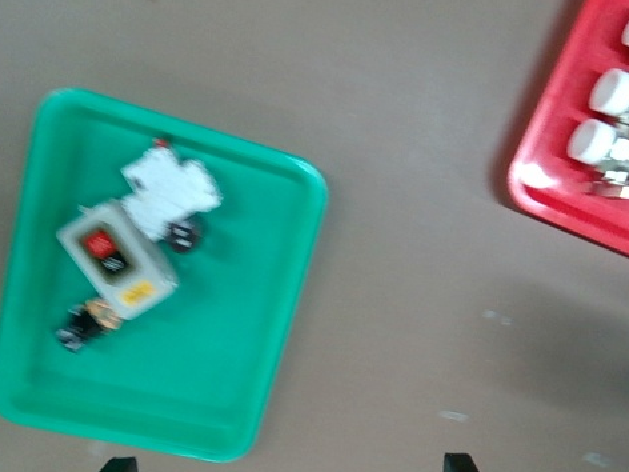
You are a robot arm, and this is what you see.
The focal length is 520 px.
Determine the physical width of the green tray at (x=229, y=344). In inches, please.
10.5in or so.

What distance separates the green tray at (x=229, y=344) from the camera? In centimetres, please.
Its depth is about 54.3cm.

